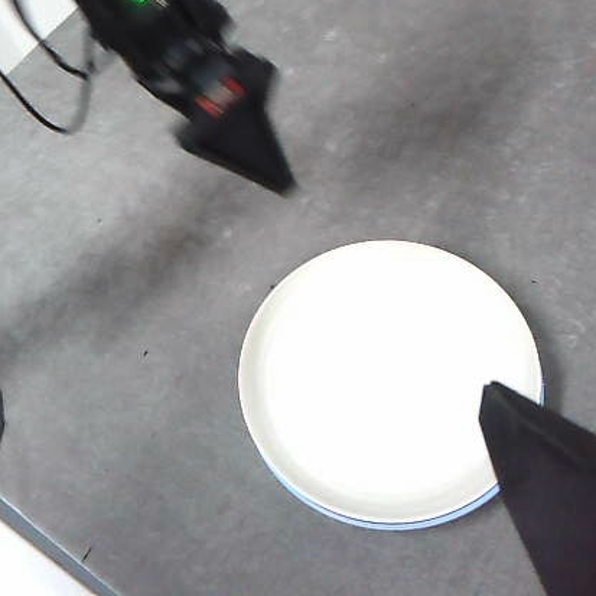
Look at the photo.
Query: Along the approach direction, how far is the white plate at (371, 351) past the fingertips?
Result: 0.318 metres
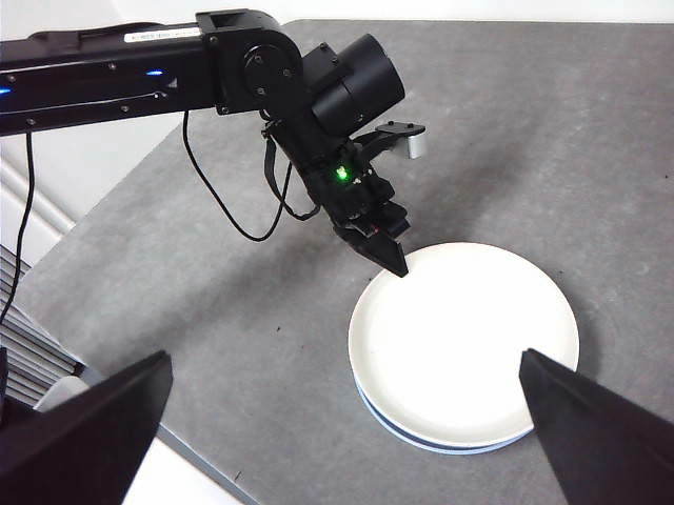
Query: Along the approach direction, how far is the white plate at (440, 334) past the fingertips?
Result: 0.310 metres
